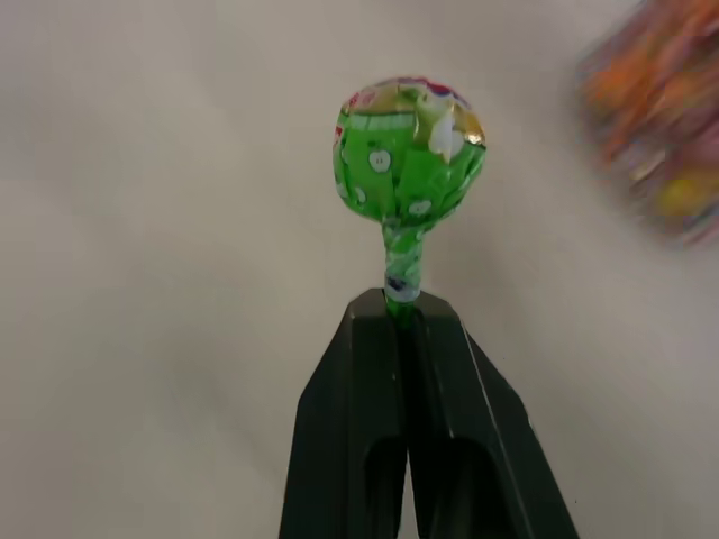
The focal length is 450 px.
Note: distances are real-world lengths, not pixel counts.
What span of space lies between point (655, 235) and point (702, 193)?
0.099ft

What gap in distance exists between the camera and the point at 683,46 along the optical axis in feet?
0.607

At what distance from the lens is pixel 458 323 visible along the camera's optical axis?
0.075 metres

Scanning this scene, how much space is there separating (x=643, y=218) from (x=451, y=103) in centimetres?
17.3

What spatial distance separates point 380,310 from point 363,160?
26 millimetres

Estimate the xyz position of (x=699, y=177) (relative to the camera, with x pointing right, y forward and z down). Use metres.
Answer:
(0.155, 0.199, -0.043)

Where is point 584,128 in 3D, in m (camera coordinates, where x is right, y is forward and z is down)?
(0.106, 0.207, -0.068)

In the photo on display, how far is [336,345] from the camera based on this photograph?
0.073 m

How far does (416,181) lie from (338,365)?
0.032m

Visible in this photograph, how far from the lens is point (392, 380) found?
0.065 m

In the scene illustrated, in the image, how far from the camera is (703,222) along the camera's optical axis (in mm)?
212

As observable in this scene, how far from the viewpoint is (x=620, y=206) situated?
0.648 feet

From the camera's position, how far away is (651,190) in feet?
0.694

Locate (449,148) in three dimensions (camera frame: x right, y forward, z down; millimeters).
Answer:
(15, 71, -20)

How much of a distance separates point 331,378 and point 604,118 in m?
0.212

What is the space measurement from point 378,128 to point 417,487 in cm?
5.8

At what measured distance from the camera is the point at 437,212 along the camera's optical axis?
75 millimetres

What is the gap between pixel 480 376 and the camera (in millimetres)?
66
